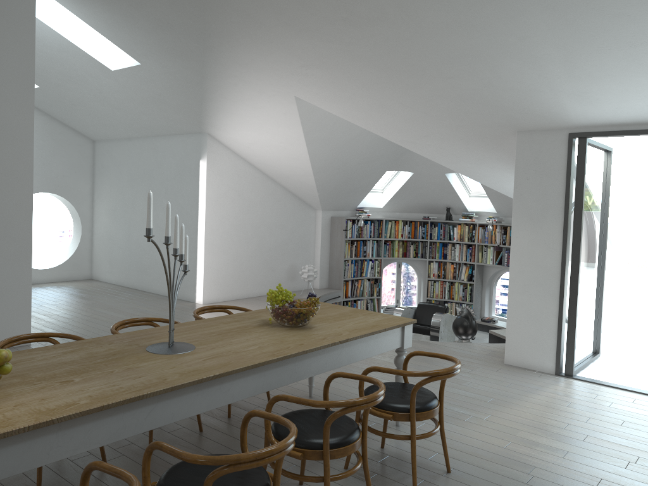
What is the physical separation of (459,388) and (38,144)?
8.34m

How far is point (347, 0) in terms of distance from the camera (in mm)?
4699

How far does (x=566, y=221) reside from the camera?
5.52m

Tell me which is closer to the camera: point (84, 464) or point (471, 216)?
point (84, 464)

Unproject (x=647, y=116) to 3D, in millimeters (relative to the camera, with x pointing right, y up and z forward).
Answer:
(2868, 975, 4970)

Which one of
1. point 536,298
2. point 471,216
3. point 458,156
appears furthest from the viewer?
point 471,216

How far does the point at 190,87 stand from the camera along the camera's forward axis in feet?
23.5

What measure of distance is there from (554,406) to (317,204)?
242 inches

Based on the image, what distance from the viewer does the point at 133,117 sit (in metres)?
8.79

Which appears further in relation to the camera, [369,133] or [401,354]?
[369,133]

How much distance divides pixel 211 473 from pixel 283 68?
4.78 metres

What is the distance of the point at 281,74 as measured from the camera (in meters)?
6.18

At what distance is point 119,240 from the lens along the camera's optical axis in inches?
397

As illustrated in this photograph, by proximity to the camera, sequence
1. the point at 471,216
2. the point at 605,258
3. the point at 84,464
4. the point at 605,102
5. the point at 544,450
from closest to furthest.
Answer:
the point at 84,464 < the point at 544,450 < the point at 605,102 < the point at 605,258 < the point at 471,216

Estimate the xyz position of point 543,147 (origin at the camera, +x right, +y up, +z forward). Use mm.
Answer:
(2221, 792, 5666)

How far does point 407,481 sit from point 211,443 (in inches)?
51.8

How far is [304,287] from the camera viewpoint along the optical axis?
34.1 feet

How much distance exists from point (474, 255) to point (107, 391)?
921 centimetres

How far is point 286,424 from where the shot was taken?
2.35m

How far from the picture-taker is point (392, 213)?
1137 centimetres

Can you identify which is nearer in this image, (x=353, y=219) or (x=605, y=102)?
(x=605, y=102)

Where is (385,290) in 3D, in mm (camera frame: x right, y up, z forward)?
(2999, -3142, 27551)

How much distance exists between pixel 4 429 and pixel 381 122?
526cm
